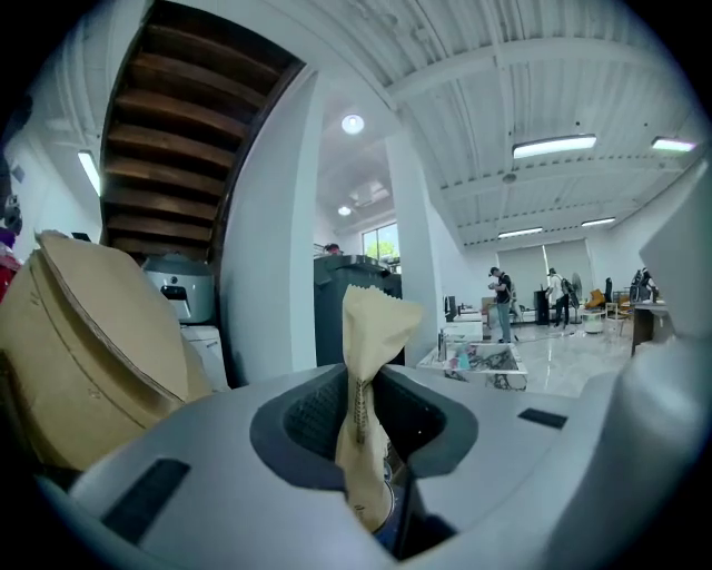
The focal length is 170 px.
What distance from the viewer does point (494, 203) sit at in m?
2.760

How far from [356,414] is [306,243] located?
0.559m

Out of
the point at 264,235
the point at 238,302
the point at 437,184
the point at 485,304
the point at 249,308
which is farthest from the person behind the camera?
the point at 485,304

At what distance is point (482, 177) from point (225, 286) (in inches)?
149.46

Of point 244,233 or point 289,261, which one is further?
point 244,233

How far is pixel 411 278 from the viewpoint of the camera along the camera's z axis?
3.792 ft

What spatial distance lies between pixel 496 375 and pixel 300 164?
1.113m

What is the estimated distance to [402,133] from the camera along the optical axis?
1261 mm

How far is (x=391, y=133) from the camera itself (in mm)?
1315

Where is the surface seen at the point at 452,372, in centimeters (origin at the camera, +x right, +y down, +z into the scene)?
(38.0, 36.9, 58.9)

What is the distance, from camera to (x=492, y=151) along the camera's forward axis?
155.1 centimetres

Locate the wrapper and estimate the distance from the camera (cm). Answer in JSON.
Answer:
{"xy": [366, 369], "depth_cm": 9.7}

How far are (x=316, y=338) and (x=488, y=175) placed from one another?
3248 millimetres

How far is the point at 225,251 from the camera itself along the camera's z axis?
1.581 metres

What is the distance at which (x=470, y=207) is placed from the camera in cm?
304.6

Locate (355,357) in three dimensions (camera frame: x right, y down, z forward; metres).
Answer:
(-0.002, 0.047, 0.100)

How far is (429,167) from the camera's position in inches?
80.13

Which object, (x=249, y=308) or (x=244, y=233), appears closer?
(x=249, y=308)
